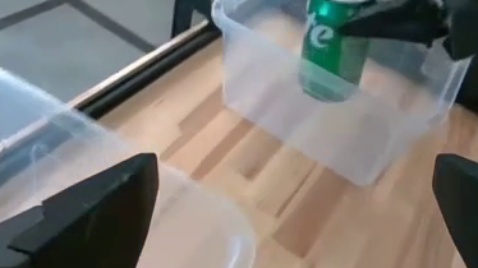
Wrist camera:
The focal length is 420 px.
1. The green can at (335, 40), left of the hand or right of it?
right
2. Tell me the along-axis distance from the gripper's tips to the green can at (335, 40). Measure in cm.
28.4 centimeters
